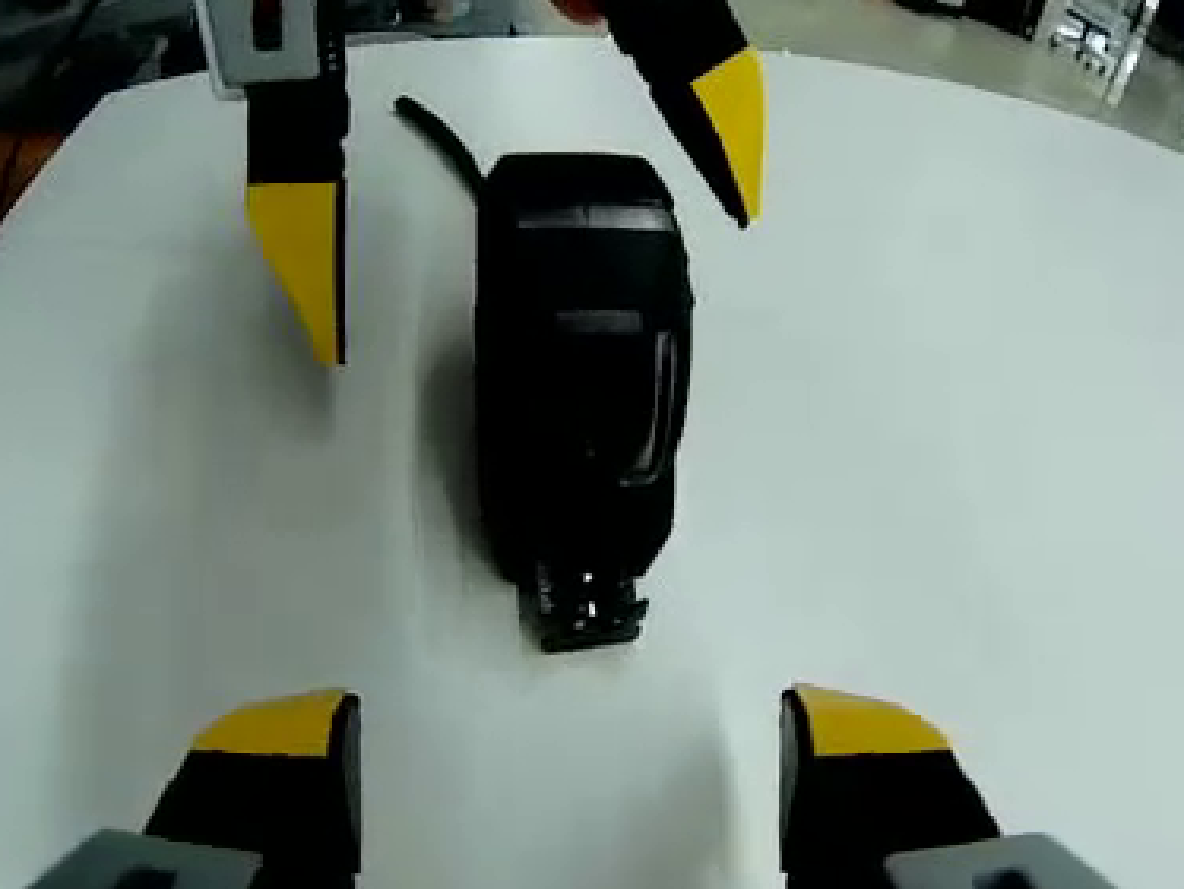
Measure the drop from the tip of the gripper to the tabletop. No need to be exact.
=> 25 millimeters.
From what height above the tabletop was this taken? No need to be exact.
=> 159 millimeters.
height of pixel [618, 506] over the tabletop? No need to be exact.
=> 38 millimeters.
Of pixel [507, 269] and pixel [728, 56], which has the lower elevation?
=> Pixel [507, 269].
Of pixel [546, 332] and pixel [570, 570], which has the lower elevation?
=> Pixel [570, 570].
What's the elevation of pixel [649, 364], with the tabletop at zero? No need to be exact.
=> 69 millimeters.
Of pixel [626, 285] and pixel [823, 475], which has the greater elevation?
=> Pixel [626, 285].
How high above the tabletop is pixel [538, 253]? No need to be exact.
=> 79 millimeters.
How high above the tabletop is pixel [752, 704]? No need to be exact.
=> 0 millimeters.
